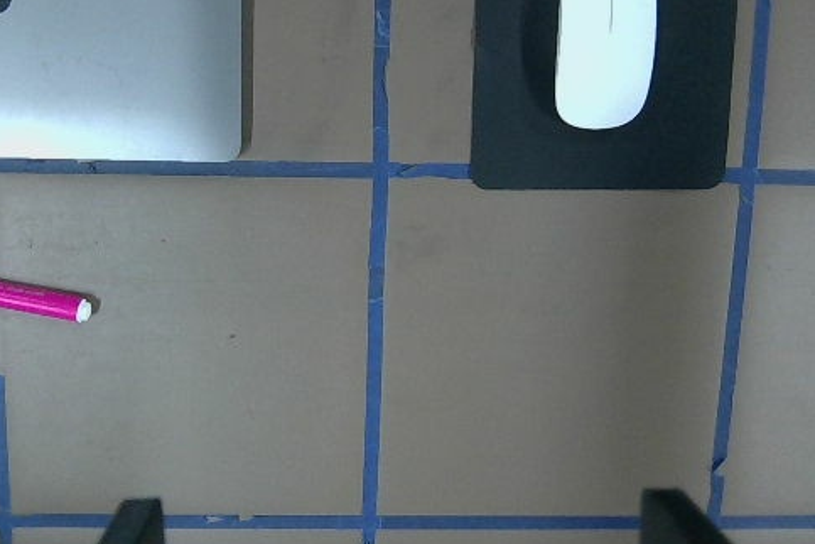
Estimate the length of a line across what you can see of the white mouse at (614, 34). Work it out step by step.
True size: about 5.8 cm
Endpoints: (559, 32), (655, 37)
Size in pixels = sqrt((655 - 559)^2 + (37 - 32)^2) = 96 px
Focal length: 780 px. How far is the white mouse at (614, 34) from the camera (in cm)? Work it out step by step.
Depth = focal length * true size / size in pixels = 780 * 5.8 / 96 = 47.1 cm
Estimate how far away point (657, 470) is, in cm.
53.7
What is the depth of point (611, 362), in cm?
52.4
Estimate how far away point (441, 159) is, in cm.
50.0
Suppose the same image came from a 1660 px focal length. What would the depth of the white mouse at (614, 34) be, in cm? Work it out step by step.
Depth = focal length * true size / size in pixels = 1660 * 5.8 / 96 = 100.3 cm
